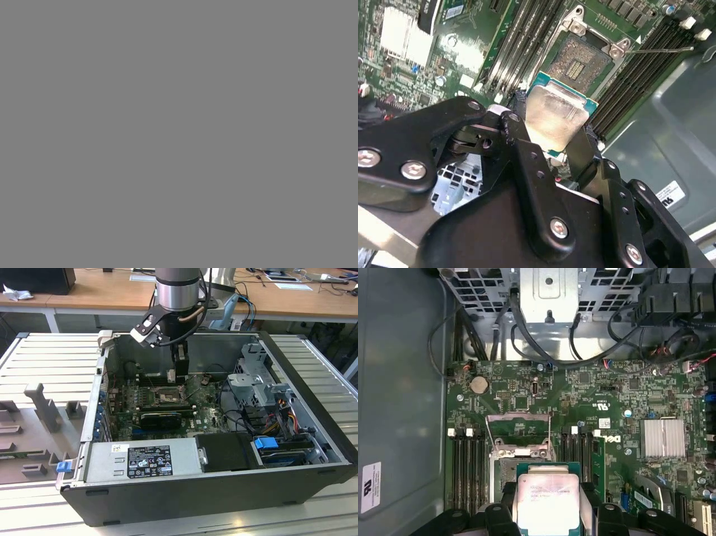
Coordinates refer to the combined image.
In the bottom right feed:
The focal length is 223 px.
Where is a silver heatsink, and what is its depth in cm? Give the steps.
Location: (663, 438)
Edge pixels: (641, 438), (684, 438)
Apparent size = 684 − 641 = 43 px
Physical size ≈ 4.7 cm
Distance from the camera = focal length × physical size ÷ apparent size = 223 × 4.7 ÷ 43 = 24.4 cm
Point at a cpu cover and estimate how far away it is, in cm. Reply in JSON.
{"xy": [518, 417], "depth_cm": 25.8}
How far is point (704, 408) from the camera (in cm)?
25.4
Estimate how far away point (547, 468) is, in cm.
16.0
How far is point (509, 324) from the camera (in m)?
0.281
